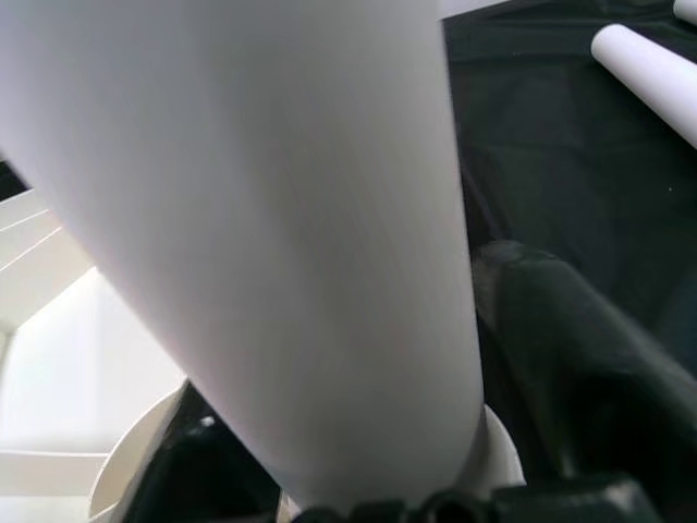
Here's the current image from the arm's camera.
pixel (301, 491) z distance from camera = 65mm
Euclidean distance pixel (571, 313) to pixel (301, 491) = 48mm
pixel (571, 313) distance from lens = 64mm
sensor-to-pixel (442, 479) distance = 67mm
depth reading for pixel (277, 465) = 64mm
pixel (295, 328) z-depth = 57mm
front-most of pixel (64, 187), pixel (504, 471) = pixel (64, 187)
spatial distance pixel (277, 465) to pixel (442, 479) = 25mm
